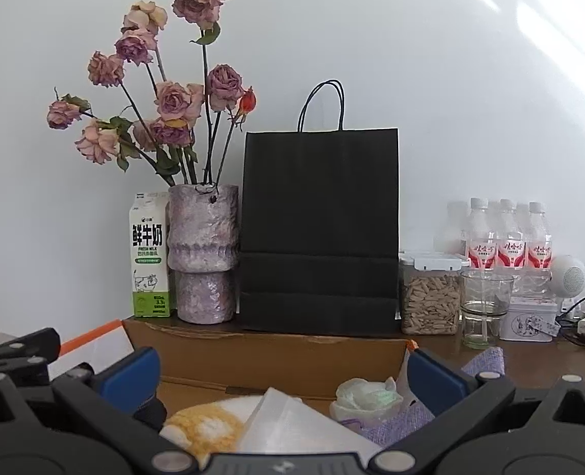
**Question:** What depth does the camera see the crumpled tissue wad at 366,397 at? Tell me briefly.
**Answer:** It's about 10.7 in away.

**Question:** So how far away from us is point 309,214 in this picture? Tell me briefly.
**Answer:** I'd say 23.6 in.

**Question:** Depth reading at the small tin at 530,321? Tell me briefly.
**Answer:** About 20.1 in.

**Question:** What's farther from the viewpoint: point 74,64 or point 437,236? Tell me briefly.
**Answer:** My answer is point 74,64.

**Question:** How far off is point 497,207 from whoever took this picture? Tell me briefly.
**Answer:** 24.4 in from the camera.

